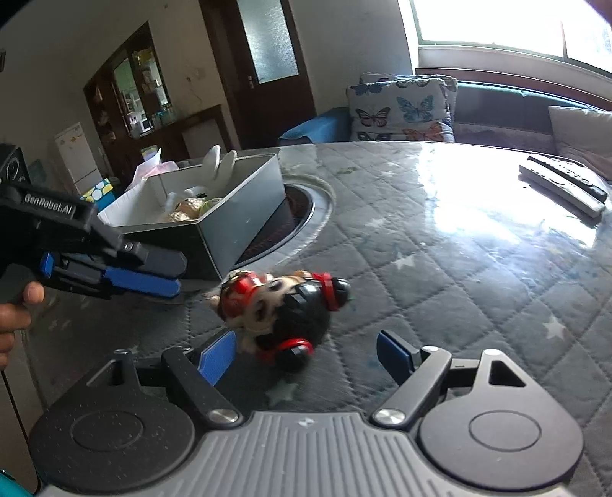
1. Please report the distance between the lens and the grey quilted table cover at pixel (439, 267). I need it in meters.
0.225 meters.
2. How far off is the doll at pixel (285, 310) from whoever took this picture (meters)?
0.137 meters.
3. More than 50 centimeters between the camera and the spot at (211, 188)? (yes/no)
No.
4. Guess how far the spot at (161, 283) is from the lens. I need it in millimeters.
195 millimeters.
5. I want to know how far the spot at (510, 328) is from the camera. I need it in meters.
0.160 meters.
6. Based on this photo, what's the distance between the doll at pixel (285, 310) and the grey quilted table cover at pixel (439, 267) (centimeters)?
15.3 centimeters.
